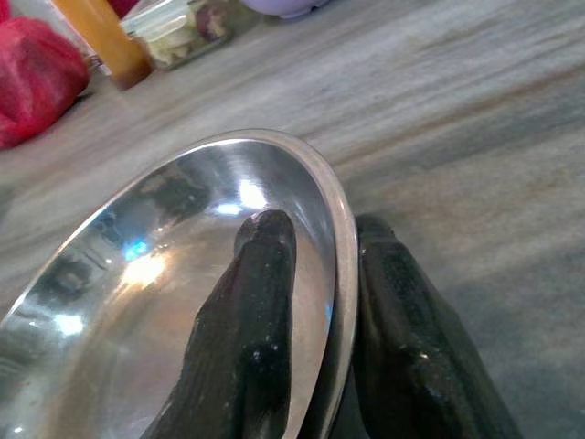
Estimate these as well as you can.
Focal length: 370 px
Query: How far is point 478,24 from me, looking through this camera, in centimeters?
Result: approximately 19.8 cm
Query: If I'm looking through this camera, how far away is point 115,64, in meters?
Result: approximately 0.394 m
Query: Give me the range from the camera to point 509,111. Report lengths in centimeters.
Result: approximately 14.5 cm
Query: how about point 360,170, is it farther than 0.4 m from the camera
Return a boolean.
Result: false
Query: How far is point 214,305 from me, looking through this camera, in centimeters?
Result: approximately 6.7 cm
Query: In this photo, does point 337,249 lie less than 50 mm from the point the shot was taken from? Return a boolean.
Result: false
